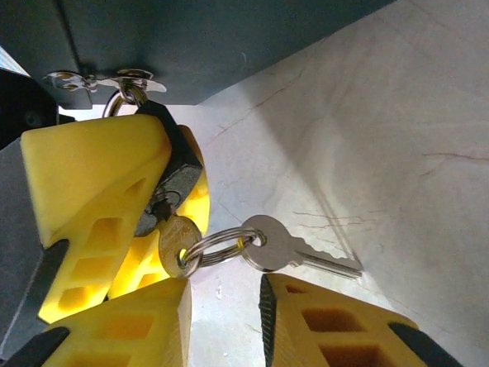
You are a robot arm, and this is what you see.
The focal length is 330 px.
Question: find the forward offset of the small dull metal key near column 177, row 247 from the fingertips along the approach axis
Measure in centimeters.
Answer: 0.9 centimeters.

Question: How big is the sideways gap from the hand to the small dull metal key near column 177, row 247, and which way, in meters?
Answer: 0.015 meters left.

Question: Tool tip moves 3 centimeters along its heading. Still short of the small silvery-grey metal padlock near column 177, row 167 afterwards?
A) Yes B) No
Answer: B

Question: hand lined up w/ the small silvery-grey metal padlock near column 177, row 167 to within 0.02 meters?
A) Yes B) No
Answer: B

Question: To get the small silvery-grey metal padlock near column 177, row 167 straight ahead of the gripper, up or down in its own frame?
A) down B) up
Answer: B

